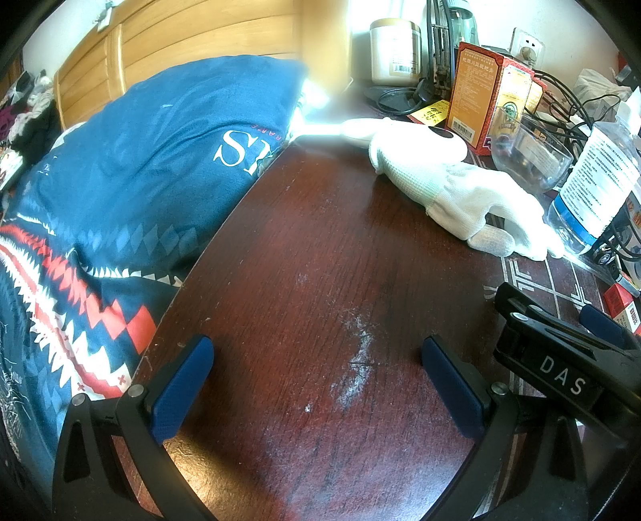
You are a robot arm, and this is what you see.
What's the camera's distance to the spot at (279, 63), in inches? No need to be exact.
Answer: Depth: 12 in.
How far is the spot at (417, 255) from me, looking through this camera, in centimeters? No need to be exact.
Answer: About 18 cm from the camera.
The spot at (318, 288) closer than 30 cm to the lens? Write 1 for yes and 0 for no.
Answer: 1
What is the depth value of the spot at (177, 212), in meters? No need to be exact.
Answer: Estimated at 0.22 m.
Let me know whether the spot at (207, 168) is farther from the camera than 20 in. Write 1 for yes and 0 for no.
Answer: 0
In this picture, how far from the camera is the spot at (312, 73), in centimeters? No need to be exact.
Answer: 43 cm from the camera.
